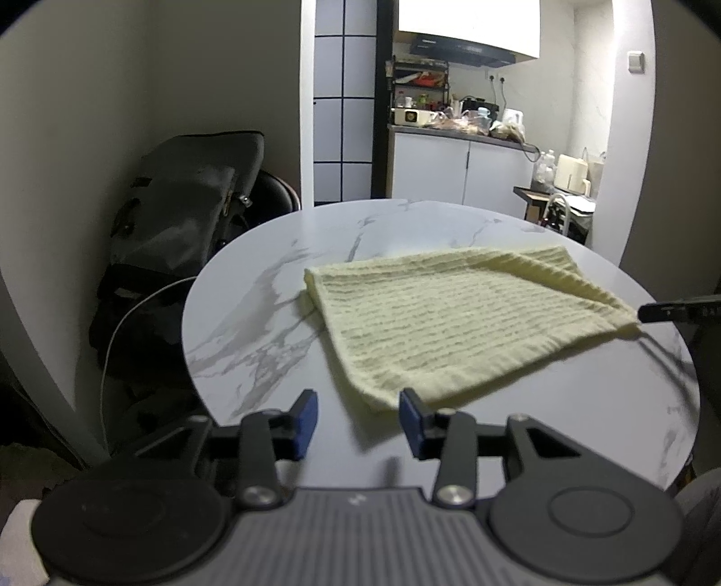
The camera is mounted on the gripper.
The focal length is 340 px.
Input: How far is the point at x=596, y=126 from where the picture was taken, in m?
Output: 1.698
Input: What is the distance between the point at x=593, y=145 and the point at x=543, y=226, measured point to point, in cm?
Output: 143.2
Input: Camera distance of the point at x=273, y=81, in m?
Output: 0.691
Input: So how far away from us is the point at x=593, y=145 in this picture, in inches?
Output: 70.5
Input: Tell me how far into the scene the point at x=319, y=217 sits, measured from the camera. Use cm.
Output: 47.0
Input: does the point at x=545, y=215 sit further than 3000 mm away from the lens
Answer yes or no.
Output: No.
